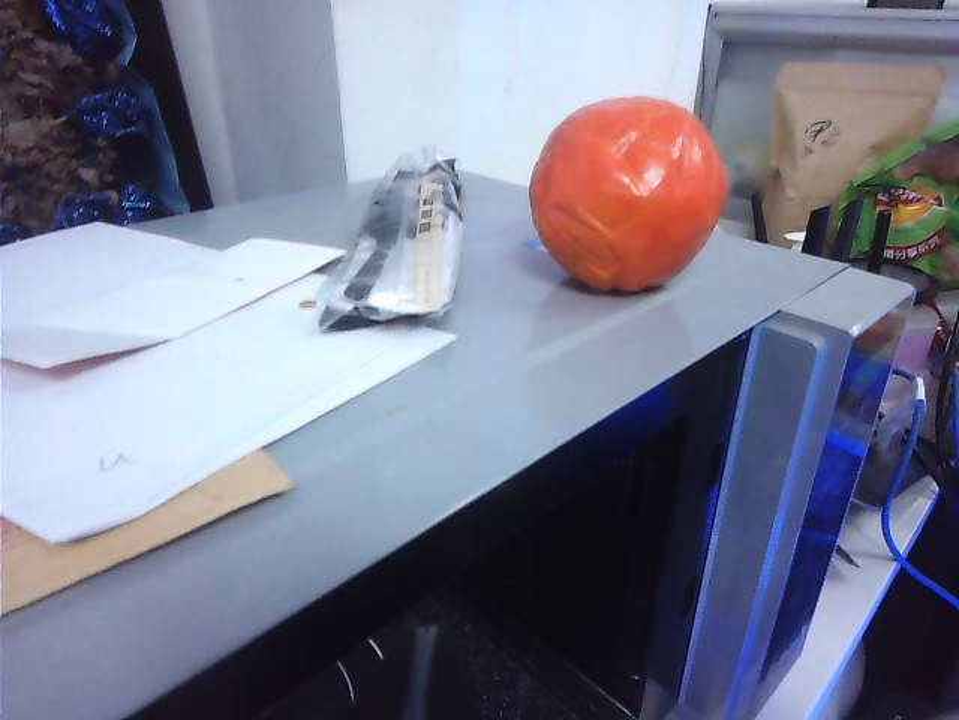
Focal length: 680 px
Is the orange located at x=631, y=192's width bigger than 100 mm? No
Tell me the distance between the camera and the shiny plastic packet located at x=393, y=239. Tell me briefly. Approximately 301 mm.
Estimate how far from the lens the orange located at x=631, y=192 is. Tell me briefly. Maybe 241 mm.
